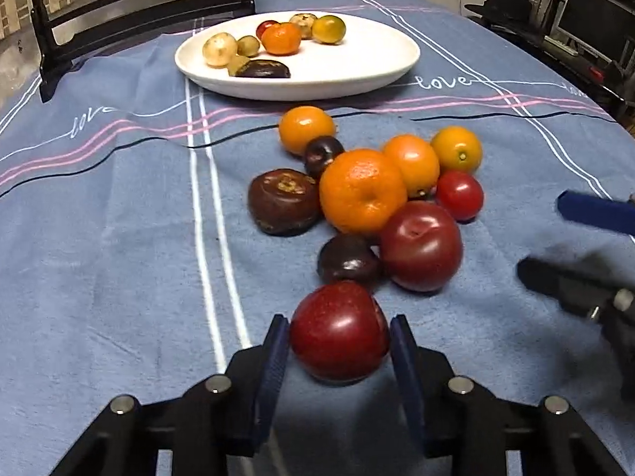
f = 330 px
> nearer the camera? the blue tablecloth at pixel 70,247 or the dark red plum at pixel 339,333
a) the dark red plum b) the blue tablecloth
a)
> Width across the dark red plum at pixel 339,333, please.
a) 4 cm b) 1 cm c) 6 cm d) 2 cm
a)
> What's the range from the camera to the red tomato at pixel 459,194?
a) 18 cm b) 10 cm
a)
